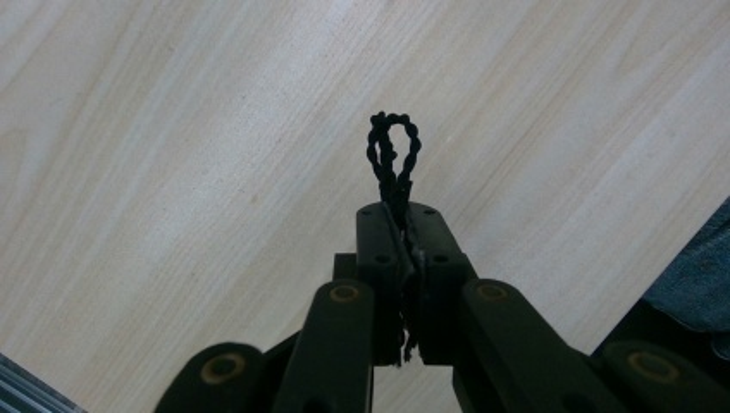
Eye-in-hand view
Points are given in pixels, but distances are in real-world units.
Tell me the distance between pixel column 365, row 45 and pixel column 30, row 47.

They're about 5.1 inches apart.

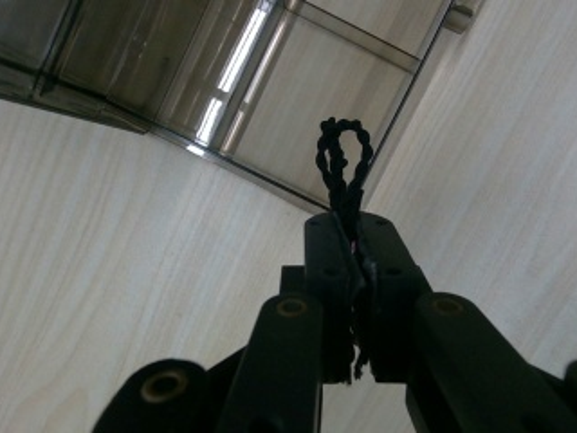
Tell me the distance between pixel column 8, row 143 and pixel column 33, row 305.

They're about 3.3 inches apart.

